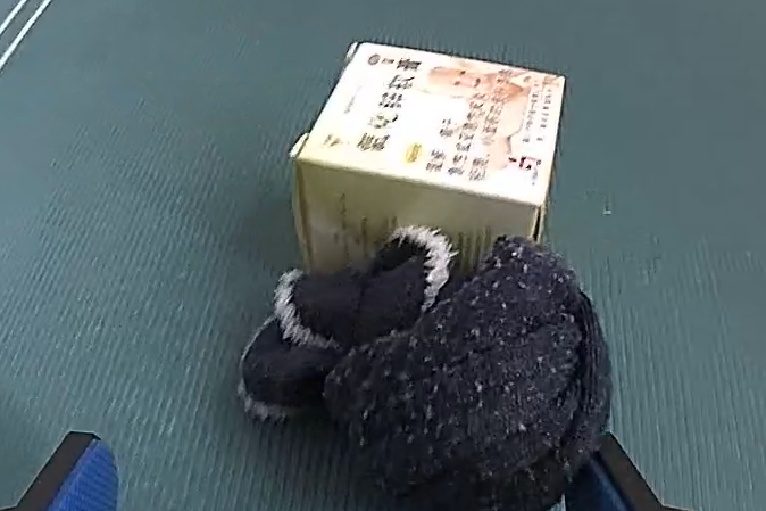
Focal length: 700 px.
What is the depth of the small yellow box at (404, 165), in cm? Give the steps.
Physical size ≈ 5.0 cm
Endpoints: (292, 150), (549, 185)
Apparent size = √((549 - 292)² + (185 - 150)²) = 259 px
Distance = focal length × physical size / apparent size = 700 × 5.0 / 259 = 13.5 cm
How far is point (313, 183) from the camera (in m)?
0.139
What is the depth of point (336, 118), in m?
0.142
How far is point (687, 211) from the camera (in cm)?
18.0
